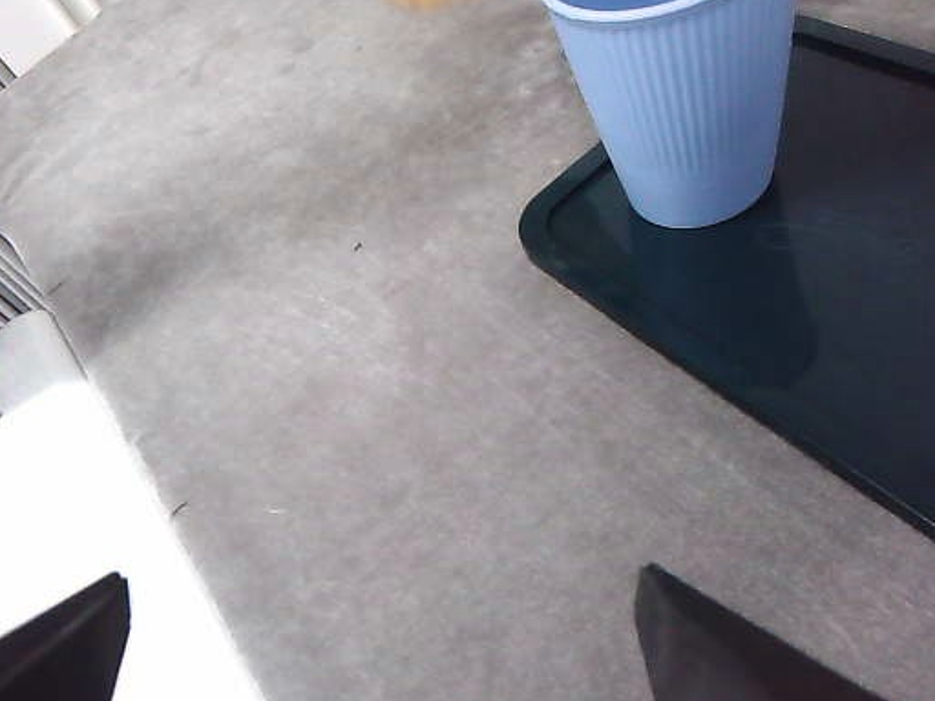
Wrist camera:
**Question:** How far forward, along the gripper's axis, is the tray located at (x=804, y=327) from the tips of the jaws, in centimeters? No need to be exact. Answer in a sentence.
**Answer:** Ignoring sideways offset, the tray located at (x=804, y=327) is ahead of the fingertips along the tool axis by 17 cm.

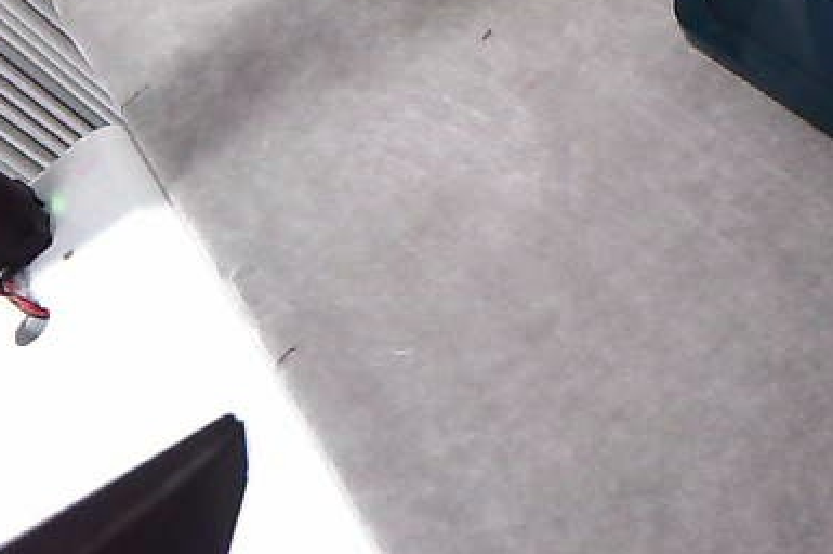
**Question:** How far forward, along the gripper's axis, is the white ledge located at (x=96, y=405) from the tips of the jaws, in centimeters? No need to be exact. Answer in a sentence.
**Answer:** Ignoring sideways offset, the white ledge located at (x=96, y=405) is ahead of the fingertips along the tool axis by 24 cm.

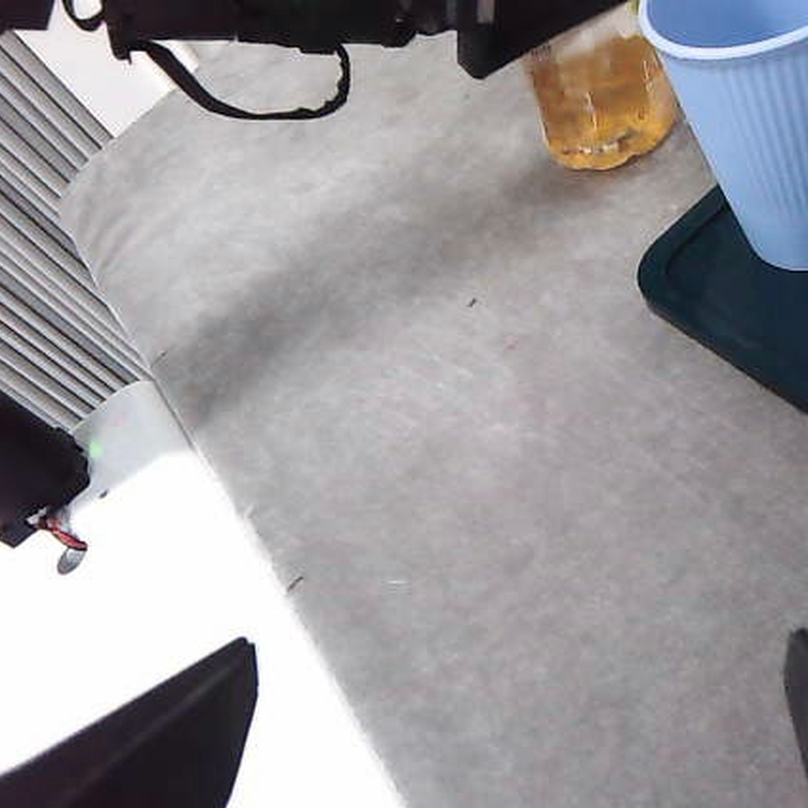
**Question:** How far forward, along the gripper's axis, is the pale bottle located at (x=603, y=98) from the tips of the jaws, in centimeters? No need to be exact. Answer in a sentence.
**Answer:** Ignoring sideways offset, the pale bottle located at (x=603, y=98) is ahead of the fingertips along the tool axis by 30 cm.

